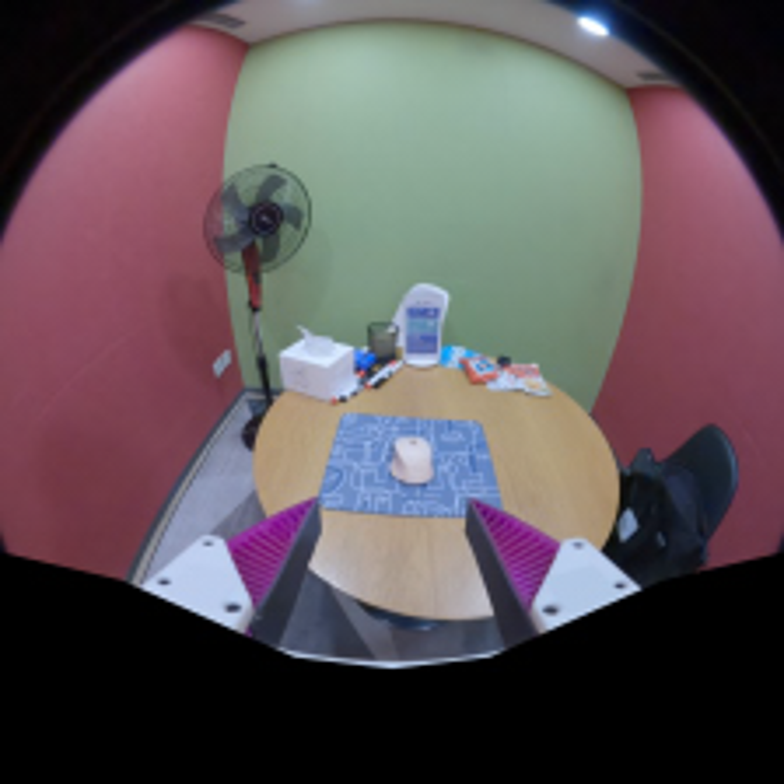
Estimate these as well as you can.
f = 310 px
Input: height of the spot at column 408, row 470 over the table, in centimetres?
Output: Approximately 3.1 cm
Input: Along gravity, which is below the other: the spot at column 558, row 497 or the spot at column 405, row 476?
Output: The spot at column 558, row 497
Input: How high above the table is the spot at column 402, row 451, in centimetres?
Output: Approximately 4.7 cm
